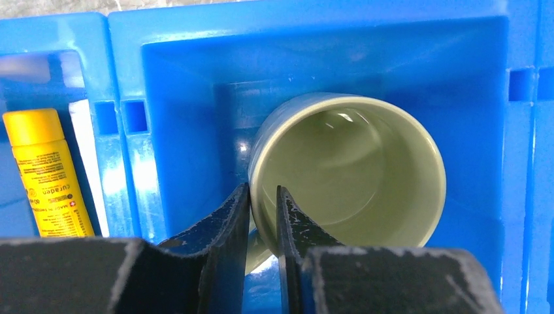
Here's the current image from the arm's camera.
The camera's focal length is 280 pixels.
Straight-line distance, point <386, 216> to point <17, 184> in millimetres?
Answer: Around 254 millimetres.
Measure point <507, 64> to point <32, 14>, straight line. Report lengths in millimetres.
Answer: Estimated: 288 millimetres.
Between point <537, 127> and point <302, 249>, how far is it in millimetres?
Answer: 111 millimetres
depth of point <537, 127>
Report lengths in millimetres.
Answer: The depth is 110 millimetres.
Which one is more distant from the lens: point <32, 14> or point <386, 216>?
Answer: Point <32, 14>, I'd say.
Looking at this photo, what's the depth of point <302, 249> in millimetres?
Answer: Roughly 71 millimetres from the viewpoint.
In terms of depth, which comes first from the camera: point <17, 184> or point <389, 21>?
Answer: That would be point <389, 21>.
How far back from the lens is point <507, 64> in millimetres?
Answer: 109 millimetres or so.
